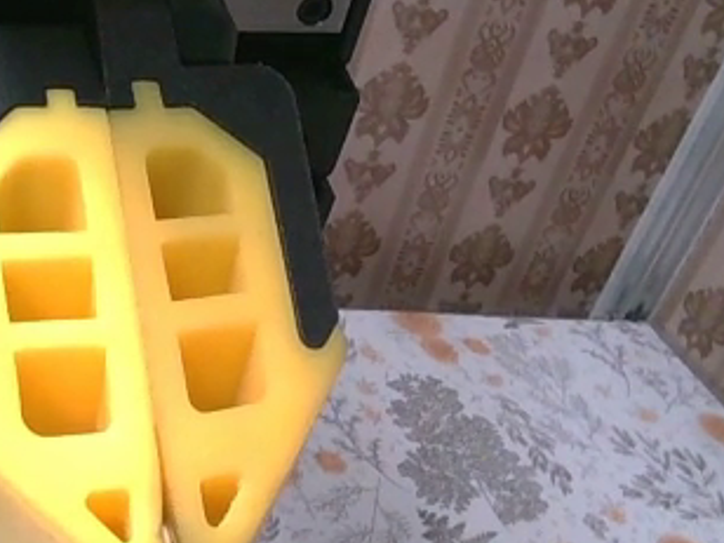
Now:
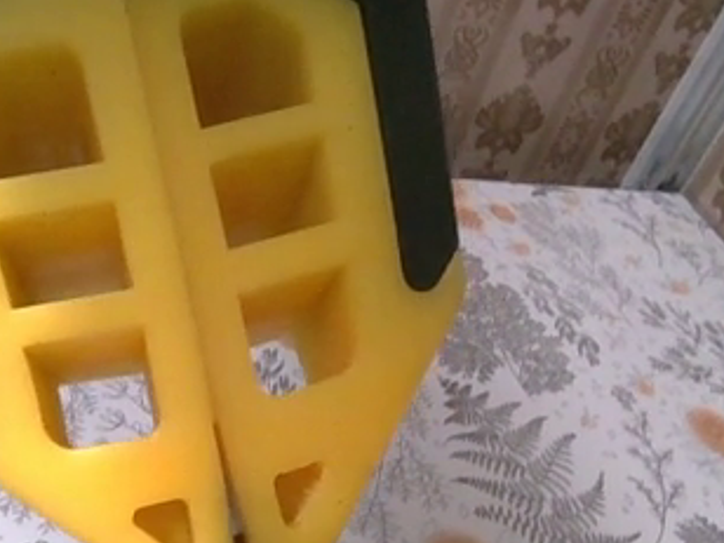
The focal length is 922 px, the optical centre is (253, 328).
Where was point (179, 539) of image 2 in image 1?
moved
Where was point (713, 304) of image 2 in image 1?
[680, 431]
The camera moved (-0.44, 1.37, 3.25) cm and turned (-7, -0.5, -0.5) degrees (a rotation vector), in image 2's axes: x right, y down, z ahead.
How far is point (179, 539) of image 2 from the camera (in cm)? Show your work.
Same point in image 1: it moved, so can't triangulate
Depth ~ 8.5 cm
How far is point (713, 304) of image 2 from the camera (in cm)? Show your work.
Same point in image 1: (680, 431)
Lens distortion: small
With the camera's turn undone = (680, 431) rotated by (7, 0.5, 0.5) degrees = (687, 322)
Disparity in x = 687 - 713 = -26 px
Pixels from centre = 687 - 253 = 434 px
Depth = (focal length * move right - pixels from centre * move ahead) / disparity = (922 * (-0.44) - 434 * 3.25) / (-26) = (-405.68 - 1410.5) / (-26) = -1816.18 / (-26) = 69.9 cm
